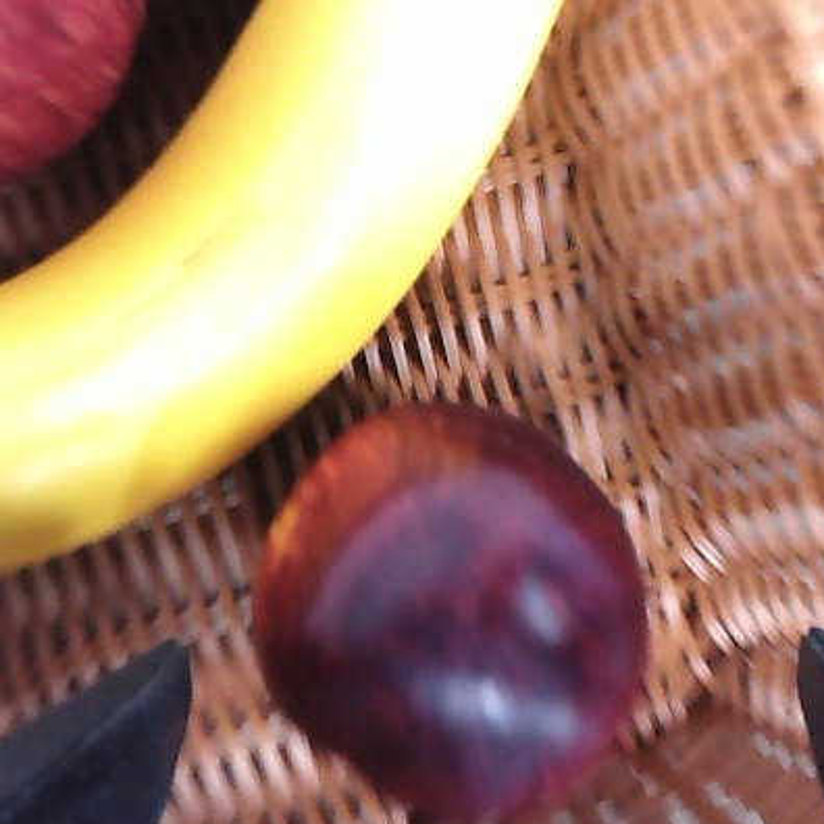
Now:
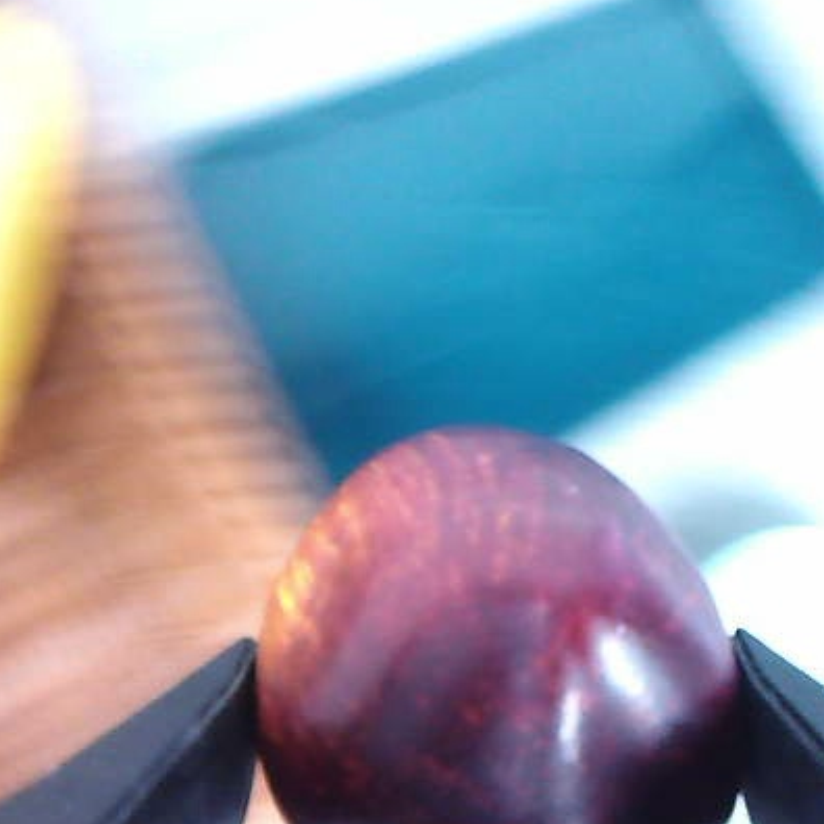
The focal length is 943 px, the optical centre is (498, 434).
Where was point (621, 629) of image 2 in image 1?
moved
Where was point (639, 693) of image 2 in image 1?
moved
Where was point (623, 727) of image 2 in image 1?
moved
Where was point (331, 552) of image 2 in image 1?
moved
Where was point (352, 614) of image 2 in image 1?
moved
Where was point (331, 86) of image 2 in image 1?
out of view
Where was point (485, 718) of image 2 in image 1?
moved
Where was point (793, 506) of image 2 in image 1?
out of view
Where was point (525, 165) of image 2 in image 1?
out of view
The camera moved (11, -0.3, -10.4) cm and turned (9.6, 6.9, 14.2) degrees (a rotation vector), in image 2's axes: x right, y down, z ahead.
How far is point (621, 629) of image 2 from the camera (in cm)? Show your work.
In image 1: it moved, so can't triangulate
Depth ≈ 9.7 cm
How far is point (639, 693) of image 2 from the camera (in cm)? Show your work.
In image 1: it moved, so can't triangulate
Depth ≈ 9.5 cm
